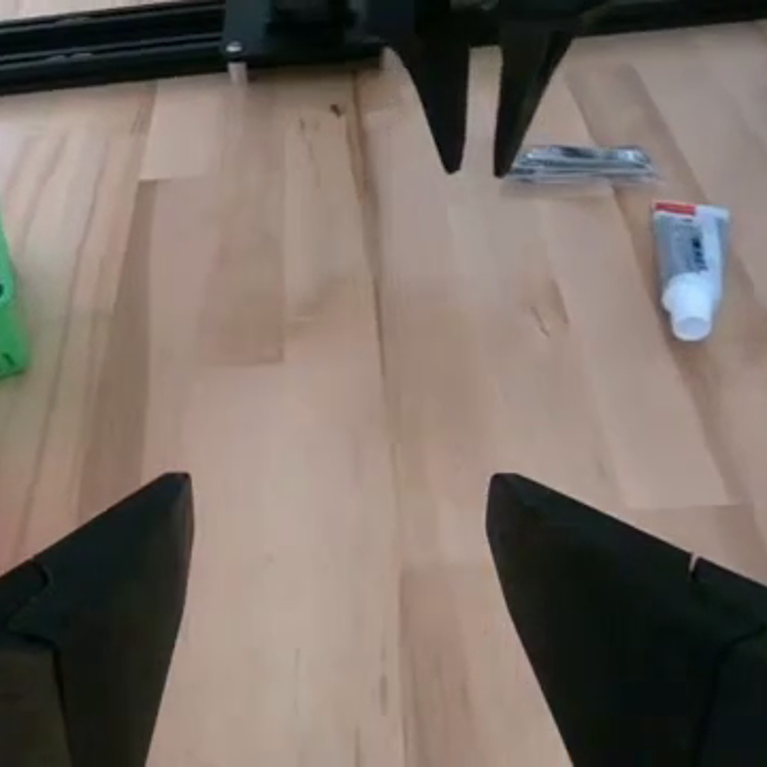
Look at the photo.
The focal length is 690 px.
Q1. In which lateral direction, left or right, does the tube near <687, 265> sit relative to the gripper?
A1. Right.

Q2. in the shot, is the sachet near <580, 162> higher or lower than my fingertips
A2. Higher.

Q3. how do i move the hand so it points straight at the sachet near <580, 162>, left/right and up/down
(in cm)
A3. Right 15.7 cm, up 4.4 cm.

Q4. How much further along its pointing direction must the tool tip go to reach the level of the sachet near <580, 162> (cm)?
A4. 31.2 cm.

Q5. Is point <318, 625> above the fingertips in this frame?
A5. No.

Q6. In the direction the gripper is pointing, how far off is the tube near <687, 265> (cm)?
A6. 23.0 cm.

